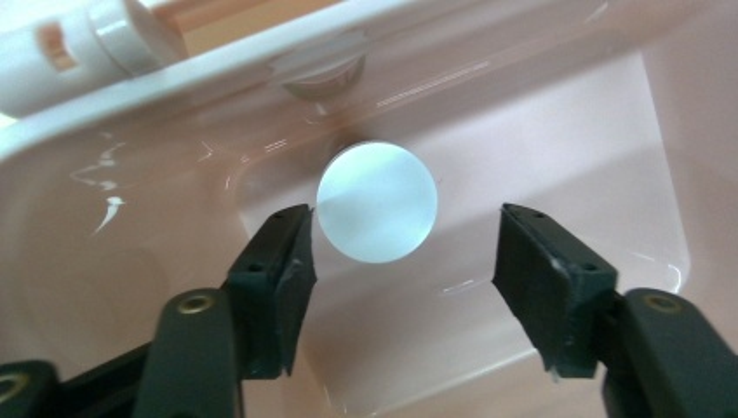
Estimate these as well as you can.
### I'm wondering whether the white round cap at (378, 204) is less wide than 2.3cm.
(A) Yes (B) No
B

### How much distance separates the camera from the white round cap at (378, 204)?
(A) 5.7cm (B) 12.3cm
B

